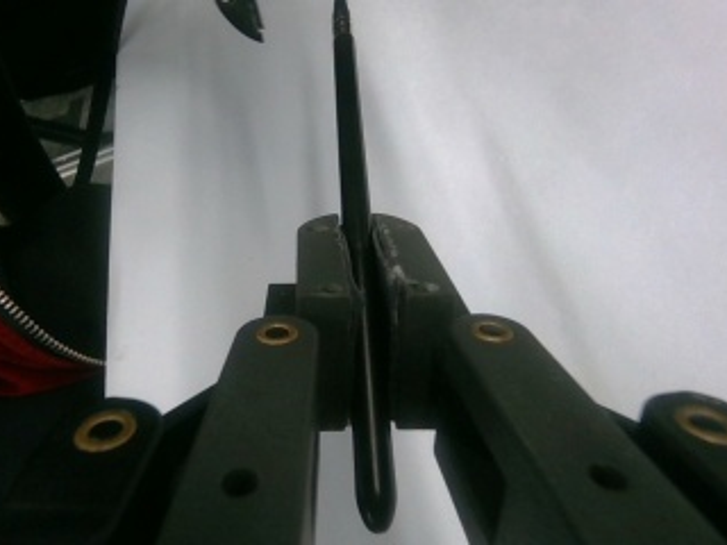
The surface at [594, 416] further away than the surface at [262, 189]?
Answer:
no
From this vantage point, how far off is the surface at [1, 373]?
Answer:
176 millimeters
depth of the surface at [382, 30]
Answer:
265 millimeters
